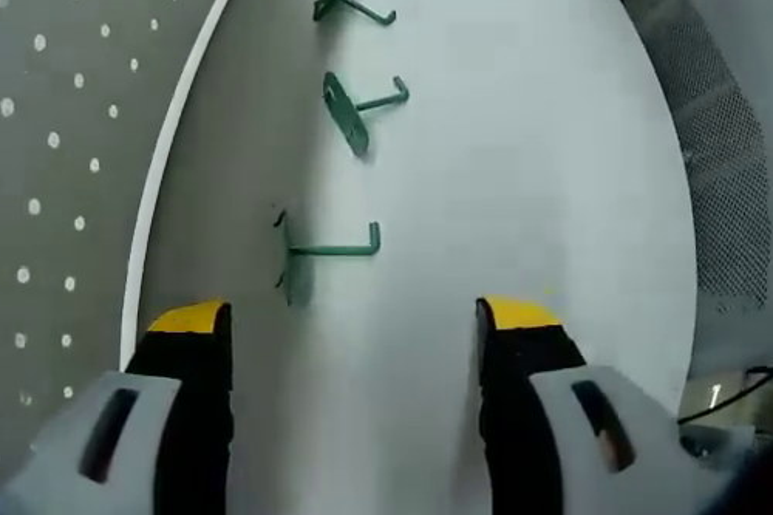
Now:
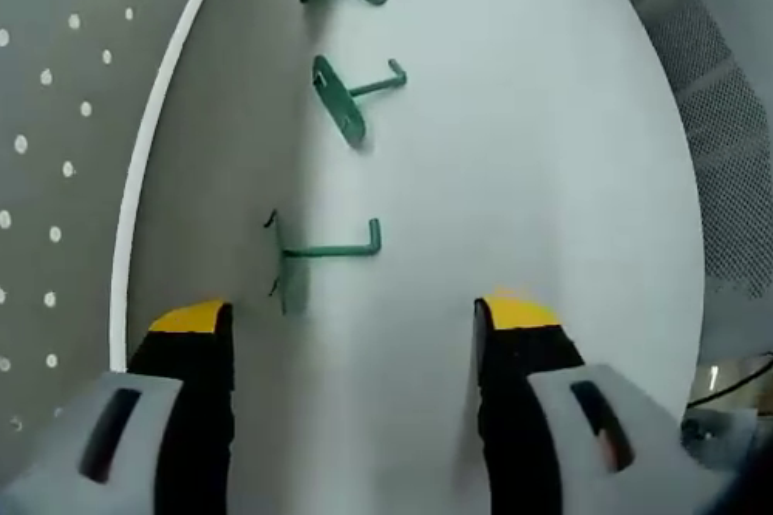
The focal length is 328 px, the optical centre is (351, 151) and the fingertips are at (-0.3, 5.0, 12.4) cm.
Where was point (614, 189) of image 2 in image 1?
[610, 201]
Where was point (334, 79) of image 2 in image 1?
[342, 94]
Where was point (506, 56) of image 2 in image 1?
[505, 73]
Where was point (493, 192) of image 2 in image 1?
[489, 201]
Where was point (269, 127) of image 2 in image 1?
[281, 136]
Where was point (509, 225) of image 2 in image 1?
[504, 231]
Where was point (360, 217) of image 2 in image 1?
[362, 220]
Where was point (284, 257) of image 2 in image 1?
[291, 254]
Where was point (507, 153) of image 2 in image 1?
[503, 165]
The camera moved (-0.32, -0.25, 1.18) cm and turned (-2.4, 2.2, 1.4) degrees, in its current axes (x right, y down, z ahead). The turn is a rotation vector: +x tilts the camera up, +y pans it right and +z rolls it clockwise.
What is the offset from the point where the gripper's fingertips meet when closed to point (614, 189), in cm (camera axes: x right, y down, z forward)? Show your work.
In image 1: (610, 201)
Lens distortion: too large to triangulate
Estimated depth ≈ 13.4 cm
Right of the camera ≈ 14.3 cm
Down from the camera ≈ 2.0 cm
Offset = (right, down, depth) - fingertips = (14.3, 2.0, 13.4) - (-0.3, 5.0, 12.4) = (14.6, -3.0, 1.0) cm
Is that point where the fingertips would close? no
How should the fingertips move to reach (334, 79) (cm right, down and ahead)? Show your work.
In image 1: (342, 94)
Lens distortion: small
Without the rotation = (342, 94) rotated by (2.4, -2.2, -1.4) degrees = (328, 80)
Disparity in x = 328 - 334 = -6 px, too small to triangulate
Estimated depth ≈ 13.3 cm
Right of the camera = (x - centre x) · depth / focal length = (334 - 351) · 13.3 / 328 = -0.7 cm
Down from the camera = (y - centre y) · depth / focal length = (79 - 151) · 13.3 / 328 = -2.9 cm
Offset = (right, down, depth) - fingertips = (-0.7, -2.9, 13.3) - (-0.3, 5.0, 12.4) = (-0.4, -7.9, 0.9) cm
Is that point where the fingertips would close? no
